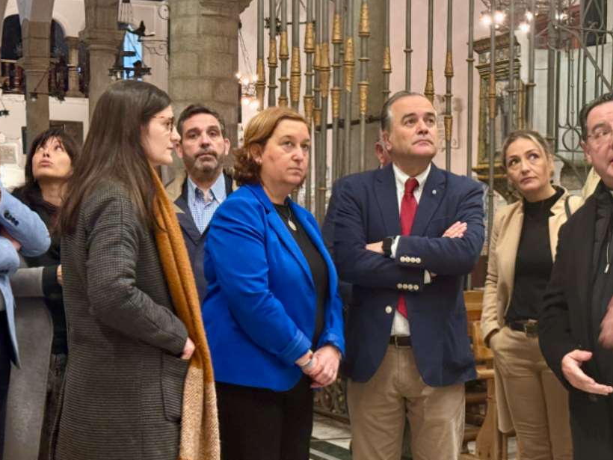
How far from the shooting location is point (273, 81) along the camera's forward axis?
625 centimetres

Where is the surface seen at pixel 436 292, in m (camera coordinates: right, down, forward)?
(0.39, 0.19, 2.96)

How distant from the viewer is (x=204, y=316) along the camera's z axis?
272cm

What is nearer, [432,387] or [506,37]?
[432,387]

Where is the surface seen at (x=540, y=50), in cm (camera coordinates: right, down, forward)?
(156, -120, 662)

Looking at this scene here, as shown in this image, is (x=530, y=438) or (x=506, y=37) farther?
(x=506, y=37)

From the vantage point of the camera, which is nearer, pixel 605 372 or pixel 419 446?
pixel 605 372

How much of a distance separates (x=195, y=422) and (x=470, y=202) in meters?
1.17

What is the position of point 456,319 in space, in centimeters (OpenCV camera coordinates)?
(45, 27, 298)

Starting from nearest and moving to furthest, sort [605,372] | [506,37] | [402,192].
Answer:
[605,372] < [402,192] < [506,37]

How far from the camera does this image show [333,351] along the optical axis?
2.72 m

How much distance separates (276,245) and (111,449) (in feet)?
2.35

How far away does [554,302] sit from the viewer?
7.87 ft

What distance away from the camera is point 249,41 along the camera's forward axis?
723 inches

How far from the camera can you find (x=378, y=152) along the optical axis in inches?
134

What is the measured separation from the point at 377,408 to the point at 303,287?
51 centimetres

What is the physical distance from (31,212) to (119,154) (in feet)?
2.15

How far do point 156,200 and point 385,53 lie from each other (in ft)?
10.3

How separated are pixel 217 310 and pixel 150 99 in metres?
0.61

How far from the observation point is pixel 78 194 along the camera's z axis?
2.38 meters

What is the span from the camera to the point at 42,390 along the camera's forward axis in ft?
9.78

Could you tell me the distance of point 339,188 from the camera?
312cm

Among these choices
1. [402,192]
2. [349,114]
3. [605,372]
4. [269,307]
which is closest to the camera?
[605,372]
